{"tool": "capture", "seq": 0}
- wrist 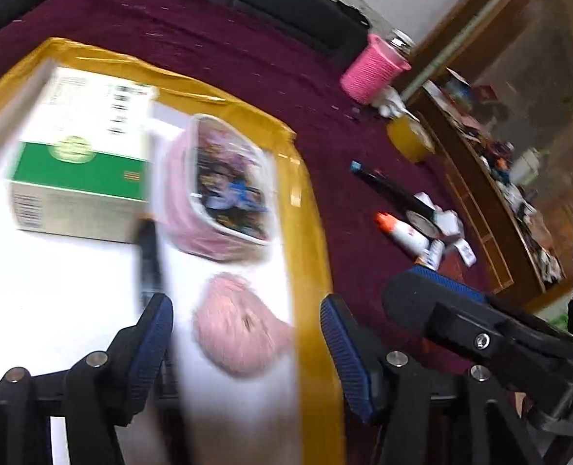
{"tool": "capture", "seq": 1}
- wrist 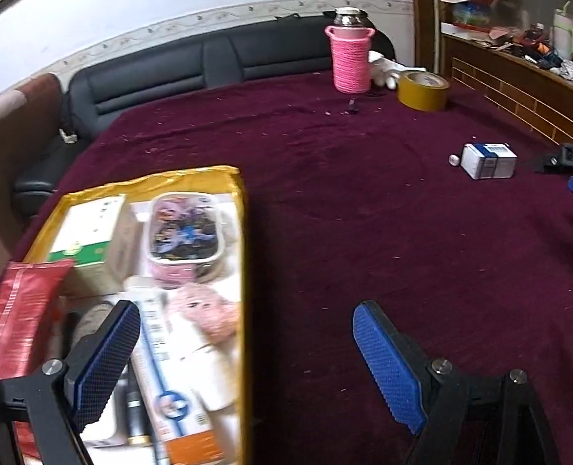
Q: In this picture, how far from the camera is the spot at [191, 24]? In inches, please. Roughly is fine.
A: 52
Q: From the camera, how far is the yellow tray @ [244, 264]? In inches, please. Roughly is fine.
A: 8
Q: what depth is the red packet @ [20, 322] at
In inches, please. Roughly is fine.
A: 6
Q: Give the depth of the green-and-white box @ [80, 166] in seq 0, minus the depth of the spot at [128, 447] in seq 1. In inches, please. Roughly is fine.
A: -1
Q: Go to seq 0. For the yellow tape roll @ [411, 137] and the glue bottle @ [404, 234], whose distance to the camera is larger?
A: yellow tape roll
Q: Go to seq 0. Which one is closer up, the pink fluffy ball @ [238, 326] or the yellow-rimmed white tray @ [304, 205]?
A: pink fluffy ball
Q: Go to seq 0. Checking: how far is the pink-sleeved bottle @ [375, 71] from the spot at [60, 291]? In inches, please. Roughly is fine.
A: 24
